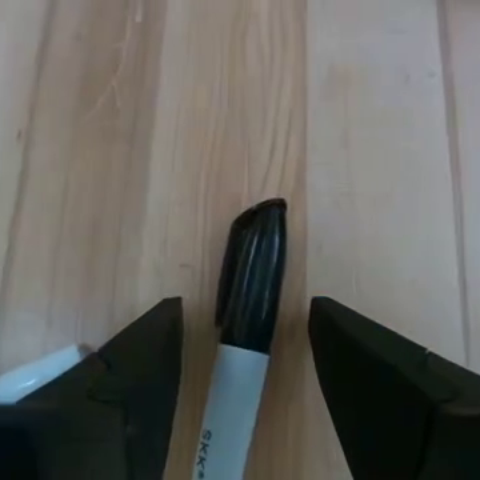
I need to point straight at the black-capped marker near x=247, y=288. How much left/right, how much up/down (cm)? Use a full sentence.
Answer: The sideways and vertical offset from the gripper's axis to the black-capped marker near x=247, y=288 is 0.2 centimetres to the left and 1.5 centimetres up.
